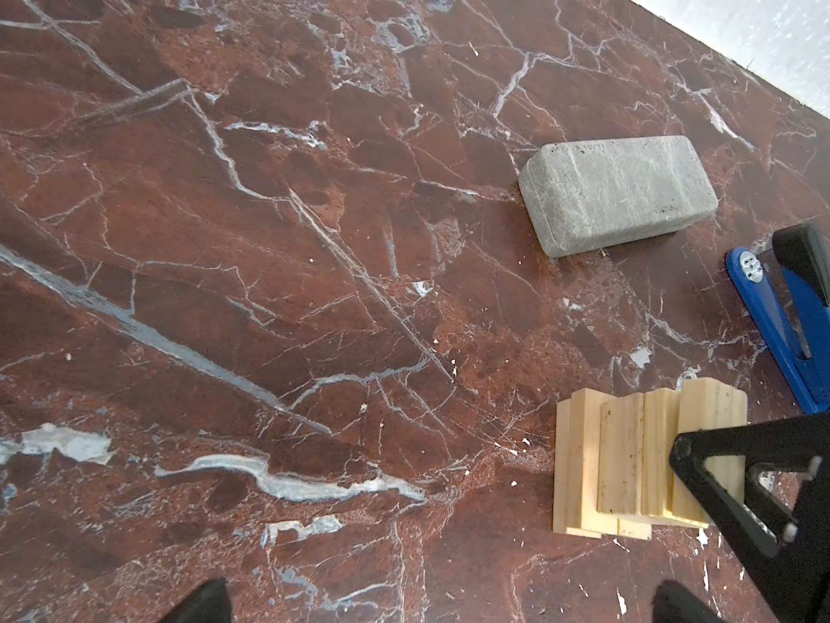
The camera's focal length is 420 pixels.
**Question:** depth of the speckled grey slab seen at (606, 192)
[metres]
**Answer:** I'd estimate 0.290 metres.

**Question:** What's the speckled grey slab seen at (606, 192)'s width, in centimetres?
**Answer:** roughly 7.0 centimetres

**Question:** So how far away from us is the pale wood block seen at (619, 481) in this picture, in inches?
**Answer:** Around 8.7 inches.

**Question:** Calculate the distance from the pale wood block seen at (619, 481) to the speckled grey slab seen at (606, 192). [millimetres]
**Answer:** Estimated: 185 millimetres.

